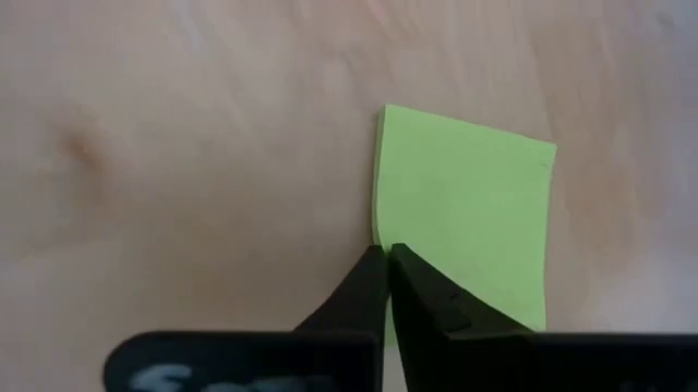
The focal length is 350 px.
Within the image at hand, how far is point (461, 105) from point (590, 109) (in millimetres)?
71

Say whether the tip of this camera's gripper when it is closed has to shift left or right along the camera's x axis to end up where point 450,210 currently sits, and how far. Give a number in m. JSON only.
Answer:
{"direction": "right", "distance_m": 0.025}

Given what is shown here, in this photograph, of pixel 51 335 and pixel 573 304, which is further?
pixel 573 304

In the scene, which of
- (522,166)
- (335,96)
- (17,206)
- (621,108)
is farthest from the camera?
(621,108)

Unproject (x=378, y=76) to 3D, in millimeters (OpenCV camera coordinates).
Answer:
(9, -40, 116)

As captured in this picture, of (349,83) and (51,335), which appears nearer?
(51,335)

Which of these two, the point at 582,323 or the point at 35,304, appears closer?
the point at 35,304

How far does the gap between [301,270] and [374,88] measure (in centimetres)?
6.3

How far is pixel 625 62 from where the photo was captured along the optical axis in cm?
16.3

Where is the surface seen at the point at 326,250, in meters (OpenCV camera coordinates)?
(-0.007, 0.017, 0.111)

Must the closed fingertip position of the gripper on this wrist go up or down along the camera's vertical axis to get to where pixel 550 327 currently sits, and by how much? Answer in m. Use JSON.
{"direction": "down", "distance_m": 0.036}

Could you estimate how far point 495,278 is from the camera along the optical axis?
135 millimetres

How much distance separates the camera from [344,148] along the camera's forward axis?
0.113 metres

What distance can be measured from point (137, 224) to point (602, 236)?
0.184 meters

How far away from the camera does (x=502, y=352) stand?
4.1cm

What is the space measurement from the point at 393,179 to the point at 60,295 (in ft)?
0.314

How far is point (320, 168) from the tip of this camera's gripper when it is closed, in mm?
34

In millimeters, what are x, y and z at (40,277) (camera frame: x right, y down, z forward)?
(-74, 19, 84)

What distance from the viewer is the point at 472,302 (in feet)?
0.226

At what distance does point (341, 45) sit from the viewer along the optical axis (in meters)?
0.111

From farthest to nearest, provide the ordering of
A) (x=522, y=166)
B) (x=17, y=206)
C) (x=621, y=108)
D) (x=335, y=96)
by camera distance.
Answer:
(x=621, y=108) → (x=522, y=166) → (x=335, y=96) → (x=17, y=206)

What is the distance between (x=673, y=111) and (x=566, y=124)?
7.8 cm

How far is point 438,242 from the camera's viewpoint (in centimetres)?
12.5

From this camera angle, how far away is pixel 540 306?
5.69 inches

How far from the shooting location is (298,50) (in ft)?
0.349

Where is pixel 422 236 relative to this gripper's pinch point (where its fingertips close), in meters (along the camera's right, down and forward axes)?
(0.014, -0.005, 0.013)

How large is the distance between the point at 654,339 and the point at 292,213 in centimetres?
8.7
